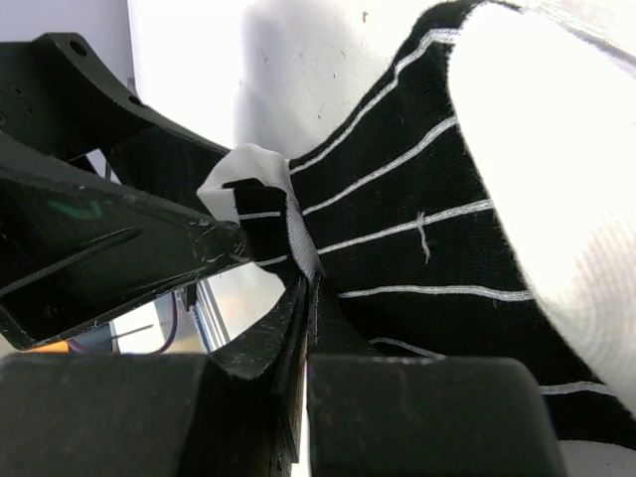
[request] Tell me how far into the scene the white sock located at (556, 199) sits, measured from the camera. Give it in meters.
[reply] 0.06 m
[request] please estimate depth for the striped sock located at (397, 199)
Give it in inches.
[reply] 4 in
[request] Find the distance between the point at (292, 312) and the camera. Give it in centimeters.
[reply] 10 cm
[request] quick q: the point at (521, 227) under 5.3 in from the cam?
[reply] yes
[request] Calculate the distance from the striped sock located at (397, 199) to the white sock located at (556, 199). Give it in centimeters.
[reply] 4 cm
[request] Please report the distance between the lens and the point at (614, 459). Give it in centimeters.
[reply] 7 cm
